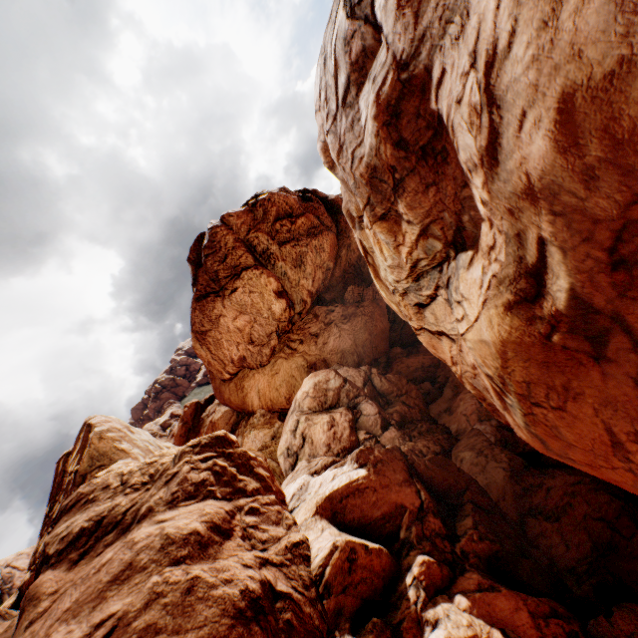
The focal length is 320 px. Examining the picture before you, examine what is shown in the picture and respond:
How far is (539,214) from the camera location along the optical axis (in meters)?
5.97

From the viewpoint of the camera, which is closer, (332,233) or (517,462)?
(517,462)

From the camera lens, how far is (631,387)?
6180 mm

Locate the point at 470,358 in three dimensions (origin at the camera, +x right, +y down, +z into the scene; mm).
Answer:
(5193, 1354, 10969)

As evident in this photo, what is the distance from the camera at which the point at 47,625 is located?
11.4 metres

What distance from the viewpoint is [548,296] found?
6.84 m

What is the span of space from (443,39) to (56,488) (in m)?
44.5

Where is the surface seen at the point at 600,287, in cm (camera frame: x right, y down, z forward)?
(511, -57, 579)

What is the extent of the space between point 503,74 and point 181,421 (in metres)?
48.4

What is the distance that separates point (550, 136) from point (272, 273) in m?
27.2

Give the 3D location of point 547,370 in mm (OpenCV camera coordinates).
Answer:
(5317, 1193, 7414)

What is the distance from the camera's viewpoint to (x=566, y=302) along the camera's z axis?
6.46 meters

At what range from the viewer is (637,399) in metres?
6.15

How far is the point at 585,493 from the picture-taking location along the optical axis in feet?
56.4

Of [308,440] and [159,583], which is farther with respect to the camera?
[308,440]

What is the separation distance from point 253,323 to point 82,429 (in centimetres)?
1972

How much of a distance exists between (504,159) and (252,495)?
1796 centimetres

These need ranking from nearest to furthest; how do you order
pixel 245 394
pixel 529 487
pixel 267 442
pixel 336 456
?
pixel 529 487 → pixel 336 456 → pixel 267 442 → pixel 245 394

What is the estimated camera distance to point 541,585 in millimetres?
14664

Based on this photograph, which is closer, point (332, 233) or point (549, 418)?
point (549, 418)

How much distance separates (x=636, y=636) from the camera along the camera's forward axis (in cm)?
1252

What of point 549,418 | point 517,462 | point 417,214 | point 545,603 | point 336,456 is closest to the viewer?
point 549,418

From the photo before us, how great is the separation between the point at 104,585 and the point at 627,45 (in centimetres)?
1913
